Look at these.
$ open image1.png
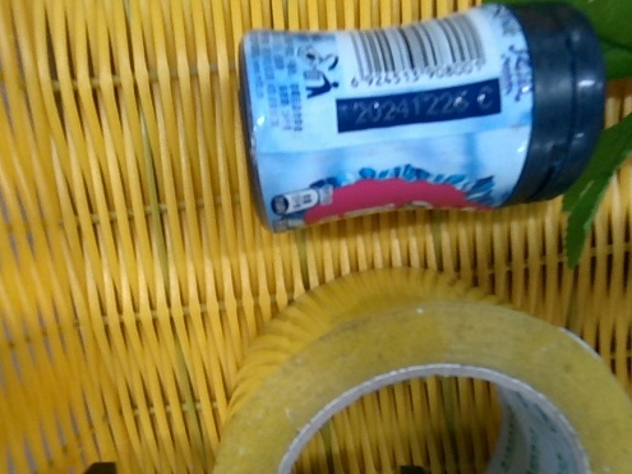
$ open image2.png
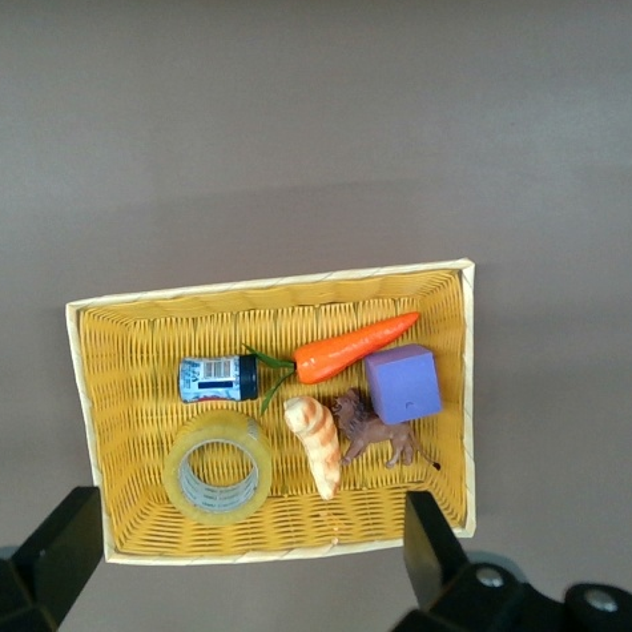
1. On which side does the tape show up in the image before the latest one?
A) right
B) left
A
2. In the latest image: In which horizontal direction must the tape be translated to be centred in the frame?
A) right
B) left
A
